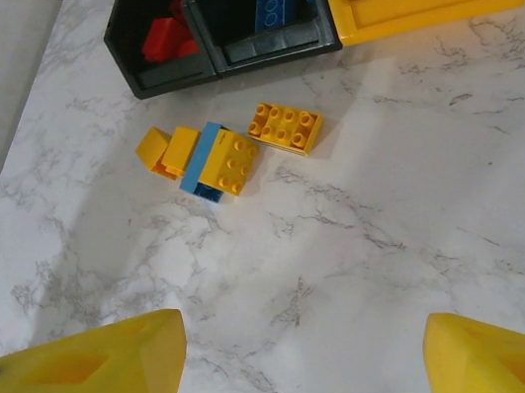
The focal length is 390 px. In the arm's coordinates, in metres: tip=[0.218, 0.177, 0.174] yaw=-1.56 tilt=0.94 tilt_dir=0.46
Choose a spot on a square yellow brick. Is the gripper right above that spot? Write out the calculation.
Square yellow brick: at (234, 162)
Where the gripper would land: (451, 337)
Error right in the picture: about -0.148 m
Error up in the picture: about 0.133 m
Picture right, in the arm's axes = (cos(yaw), sin(yaw)) = (cos(-1.56), sin(-1.56)) = (0.011, -1.000)
Picture up, in the arm's axes = (-sin(yaw), cos(yaw)) = (1.000, 0.011)
Move = error right * picture right + error up * picture up = -0.148 * (0.011, -1.000) + 0.133 * (1.000, 0.011) = (0.131, 0.149) m
Target = tip + move = (0.218, 0.177) + (0.131, 0.149) = (0.349, 0.326) m
Distance to move = sqrt(0.131^2 + 0.149^2) = 0.198 m
Lined up (within 0.02 m)? 0.198 >= 0.02, so no
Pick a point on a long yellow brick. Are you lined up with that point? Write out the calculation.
Long yellow brick: at (285, 128)
Where the gripper would land: (451, 337)
Error right in the picture: about -0.100 m
Error up in the picture: about 0.152 m
Picture right, in the arm's axes = (cos(yaw), sin(yaw)) = (cos(-1.56), sin(-1.56)) = (0.011, -1.000)
Picture up, in the arm's axes = (-sin(yaw), cos(yaw)) = (1.000, 0.011)
Move = error right * picture right + error up * picture up = -0.100 * (0.011, -1.000) + 0.152 * (1.000, 0.011) = (0.151, 0.102) m
Target = tip + move = (0.218, 0.177) + (0.151, 0.102) = (0.369, 0.279) m
Distance to move = sqrt(0.151^2 + 0.102^2) = 0.182 m
Lined up (within 0.02 m)? 0.182 >= 0.02, so no
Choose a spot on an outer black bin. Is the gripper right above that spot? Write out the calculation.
Outer black bin: at (135, 60)
Where the gripper would land: (451, 337)
Error right in the picture: about -0.267 m
Error up in the picture: about 0.267 m
Picture right, in the arm's axes = (cos(yaw), sin(yaw)) = (cos(-1.56), sin(-1.56)) = (0.011, -1.000)
Picture up, in the arm's axes = (-sin(yaw), cos(yaw)) = (1.000, 0.011)
Move = error right * picture right + error up * picture up = -0.267 * (0.011, -1.000) + 0.267 * (1.000, 0.011) = (0.264, 0.270) m
Target = tip + move = (0.218, 0.177) + (0.264, 0.270) = (0.482, 0.447) m
Distance to move = sqrt(0.264^2 + 0.270^2) = 0.378 m
Lined up (within 0.02 m)? 0.378 >= 0.02, so no
